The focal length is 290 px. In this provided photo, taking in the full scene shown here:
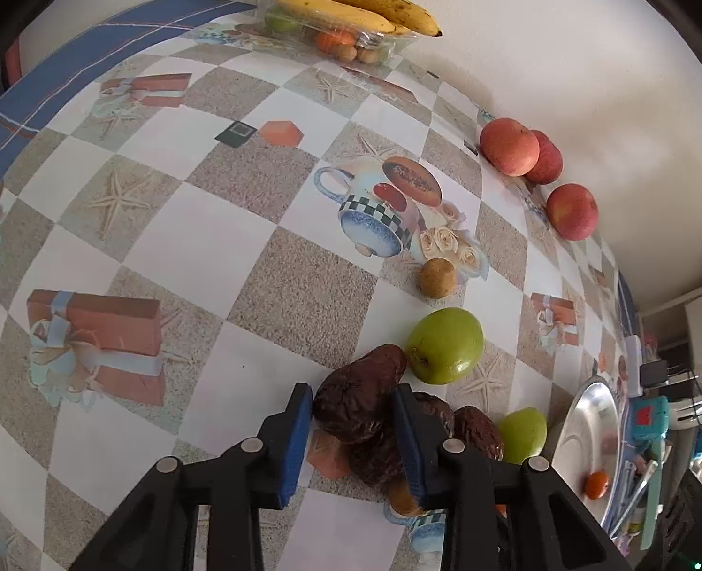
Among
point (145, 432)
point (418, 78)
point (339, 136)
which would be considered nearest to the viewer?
point (145, 432)

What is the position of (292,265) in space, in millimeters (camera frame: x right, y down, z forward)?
(-31, -11, 149)

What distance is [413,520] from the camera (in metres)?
0.121

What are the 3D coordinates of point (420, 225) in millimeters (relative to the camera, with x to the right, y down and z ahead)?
(48, -42, 194)

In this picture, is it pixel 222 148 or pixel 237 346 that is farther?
pixel 222 148

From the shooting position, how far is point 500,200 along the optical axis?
248 mm

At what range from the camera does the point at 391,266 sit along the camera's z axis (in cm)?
17.3

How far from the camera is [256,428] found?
11.3cm

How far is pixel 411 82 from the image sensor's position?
0.963 feet

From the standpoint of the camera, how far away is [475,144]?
0.289 meters

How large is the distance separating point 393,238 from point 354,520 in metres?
0.167

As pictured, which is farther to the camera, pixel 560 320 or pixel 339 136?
pixel 560 320

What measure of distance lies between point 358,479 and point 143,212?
0.182 metres

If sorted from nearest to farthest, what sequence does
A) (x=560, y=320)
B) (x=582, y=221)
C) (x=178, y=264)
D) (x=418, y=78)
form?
(x=178, y=264) → (x=560, y=320) → (x=582, y=221) → (x=418, y=78)

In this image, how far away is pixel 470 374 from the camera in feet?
0.561

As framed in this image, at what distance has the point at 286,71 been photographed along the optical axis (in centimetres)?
20.4

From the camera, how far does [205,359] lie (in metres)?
0.115

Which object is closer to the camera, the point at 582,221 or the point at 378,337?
the point at 378,337

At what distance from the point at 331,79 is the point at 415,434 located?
283mm

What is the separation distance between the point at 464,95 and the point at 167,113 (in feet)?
1.286

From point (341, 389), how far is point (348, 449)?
0.039 m

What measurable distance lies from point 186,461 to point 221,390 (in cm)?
3.9

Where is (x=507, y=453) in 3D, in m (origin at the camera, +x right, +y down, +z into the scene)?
(0.097, 0.100, 0.135)
